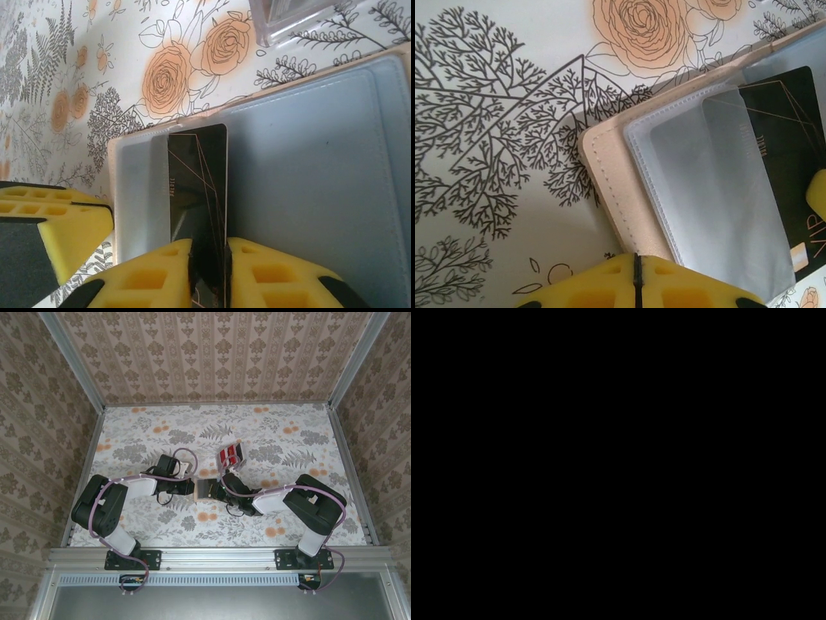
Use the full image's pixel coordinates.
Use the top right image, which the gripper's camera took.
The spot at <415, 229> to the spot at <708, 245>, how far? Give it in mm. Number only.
90
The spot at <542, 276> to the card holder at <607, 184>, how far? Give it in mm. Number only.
33
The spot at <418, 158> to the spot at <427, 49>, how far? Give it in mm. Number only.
27
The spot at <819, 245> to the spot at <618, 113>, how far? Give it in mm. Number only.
112
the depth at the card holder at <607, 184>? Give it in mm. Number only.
91
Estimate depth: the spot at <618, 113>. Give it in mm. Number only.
93
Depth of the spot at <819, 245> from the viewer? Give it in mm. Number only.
127
